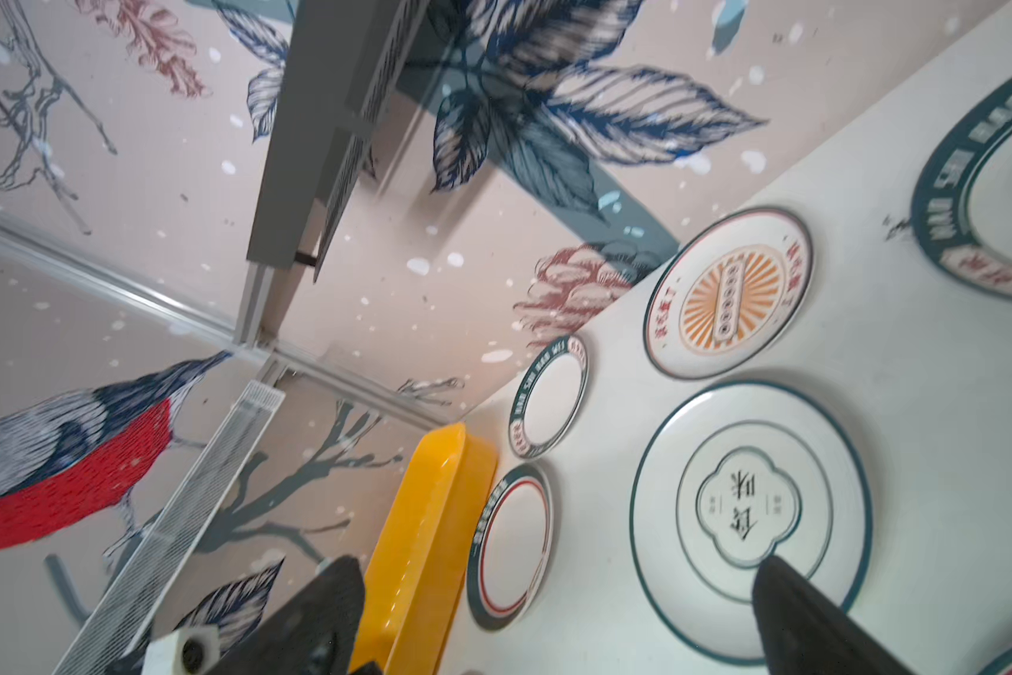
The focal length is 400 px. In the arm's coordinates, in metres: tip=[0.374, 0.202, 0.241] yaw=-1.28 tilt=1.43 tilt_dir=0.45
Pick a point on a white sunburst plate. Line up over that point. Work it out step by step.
White sunburst plate: at (727, 296)
Going straight down, the gripper lands: below the image
Error right in the image ≈ 0.027 m
Error up in the image ≈ 0.289 m
Image right, in the arm's axes = (cos(yaw), sin(yaw)) = (cos(-1.28), sin(-1.28)) = (0.287, -0.958)
Image up, in the arm's axes = (-sin(yaw), cos(yaw)) = (0.958, 0.287)
Move = error right × image right + error up × image up = 0.027 × (0.287, -0.958) + 0.289 × (0.958, 0.287) = (0.285, 0.057) m
Target = tip + move = (0.374, 0.202) + (0.285, 0.057) = (0.659, 0.259) m
Distance to move = √(0.285² + 0.057²) = 0.291 m
Lined up before the move (within 0.02 m)? 0.291 ≥ 0.02, so no
